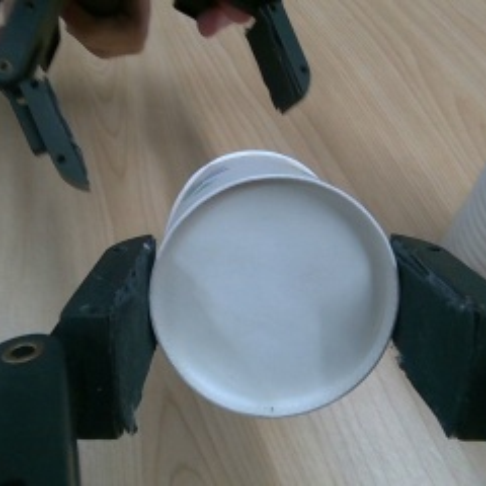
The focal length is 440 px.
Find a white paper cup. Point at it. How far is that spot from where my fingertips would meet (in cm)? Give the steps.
Where the fingertips would meet: at (266, 268), depth ≈ 11.2 cm
White paper cup: at (272, 286), depth ≈ 8.8 cm
Ahead = object depth − fingertip depth = 8.8 − 11.2 = -2.4 cm
Right of the fingertips ≈ -0.1 cm
Down from the fingertips ≈ 0.2 cm
Straight-line distance = √(ahead² + right² + down²) = √((-2.4)² + (-0.1)² + 0.2²) = 2.4 cm
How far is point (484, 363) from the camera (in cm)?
6.9
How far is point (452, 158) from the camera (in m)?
0.27
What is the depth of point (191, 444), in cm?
18.3
